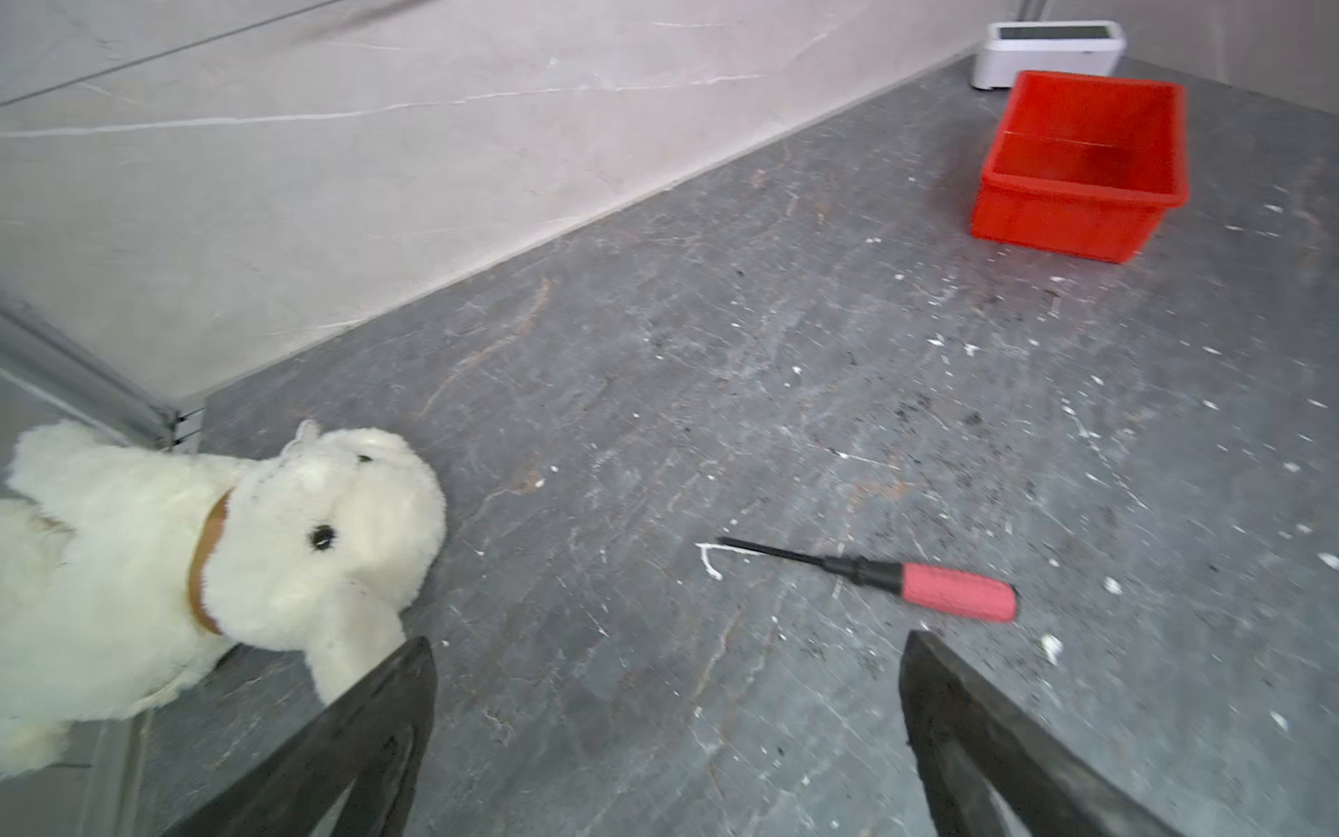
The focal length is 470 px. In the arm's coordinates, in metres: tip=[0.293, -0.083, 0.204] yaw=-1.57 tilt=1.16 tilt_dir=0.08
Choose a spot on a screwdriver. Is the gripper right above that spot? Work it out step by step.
Screwdriver: at (964, 594)
Going straight down, the gripper lands at: (730, 761)
Error right in the picture: about 0.136 m
Error up in the picture: about 0.066 m
Picture right, in the arm's axes = (cos(yaw), sin(yaw)) = (cos(-1.57), sin(-1.57)) = (0.001, -1.000)
Picture up, in the arm's axes = (-sin(yaw), cos(yaw)) = (1.000, 0.001)
Move = error right * picture right + error up * picture up = 0.136 * (0.001, -1.000) + 0.066 * (1.000, 0.001) = (0.066, -0.136) m
New position = tip + move = (0.293, -0.083) + (0.066, -0.136) = (0.359, -0.219) m
Distance to move = sqrt(0.066^2 + (-0.136)^2) = 0.151 m
Lined up (within 0.02 m)? 0.151 >= 0.02, so no
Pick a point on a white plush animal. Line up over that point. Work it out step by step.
White plush animal: at (164, 559)
Going straight down, the gripper lands at: (730, 761)
Error right in the picture: about -0.292 m
Error up in the picture: about 0.081 m
Picture right, in the arm's axes = (cos(yaw), sin(yaw)) = (cos(-1.57), sin(-1.57)) = (0.001, -1.000)
Picture up, in the arm's axes = (-sin(yaw), cos(yaw)) = (1.000, 0.001)
Move = error right * picture right + error up * picture up = -0.292 * (0.001, -1.000) + 0.081 * (1.000, 0.001) = (0.081, 0.292) m
New position = tip + move = (0.293, -0.083) + (0.081, 0.292) = (0.374, 0.209) m
Distance to move = sqrt(0.081^2 + 0.292^2) = 0.303 m
Already lined up (within 0.02 m)? 0.303 >= 0.02, so no
